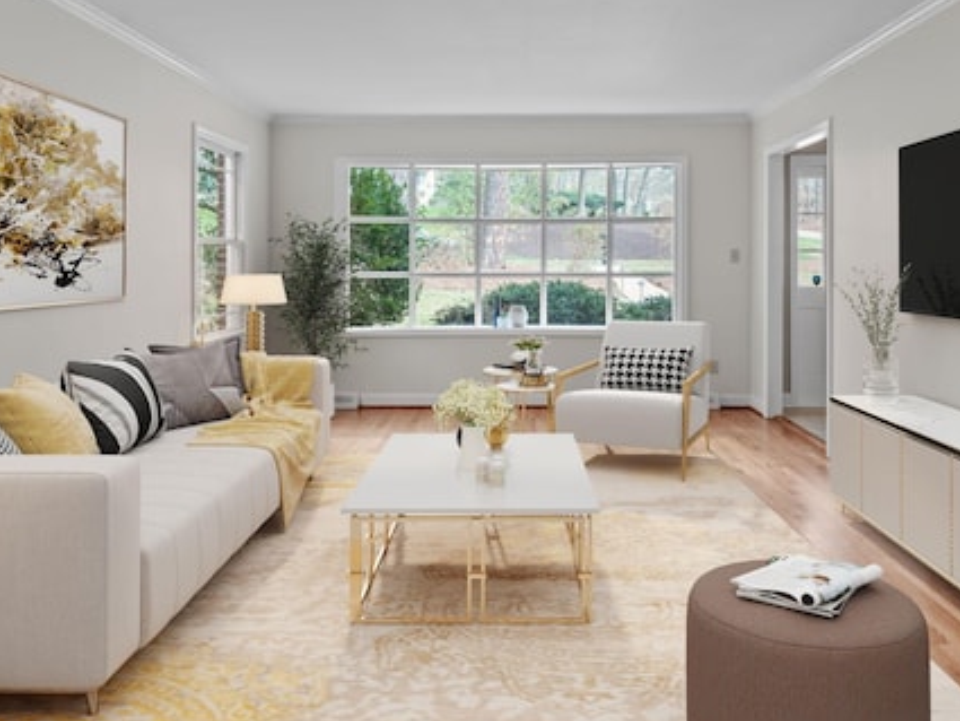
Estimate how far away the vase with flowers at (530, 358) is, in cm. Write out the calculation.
Edge pixels: (529, 336), (529, 385)
Physical span ≈ 31.7 cm
Span in the image = 385 - 336 = 49 px
Focal length ≈ 940 px
Distance from the camera = focal length * physical span / span in the image = 940 * 31.7 / 49 = 608.1 cm
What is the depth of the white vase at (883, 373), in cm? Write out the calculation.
Edge pixels: (881, 351), (881, 396)
Physical span ≈ 22.3 cm
Span in the image = 396 - 351 = 45 px
Distance from the camera = focal length * physical span / span in the image = 940 * 22.3 / 45 = 465.8 cm
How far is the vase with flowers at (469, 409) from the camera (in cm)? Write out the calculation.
Edge pixels: (433, 409), (515, 409)
Physical span ≈ 32.6 cm
Span in the image = 515 - 433 = 82 px
Distance from the camera = focal length * physical span / span in the image = 940 * 32.6 / 82 = 373.7 cm
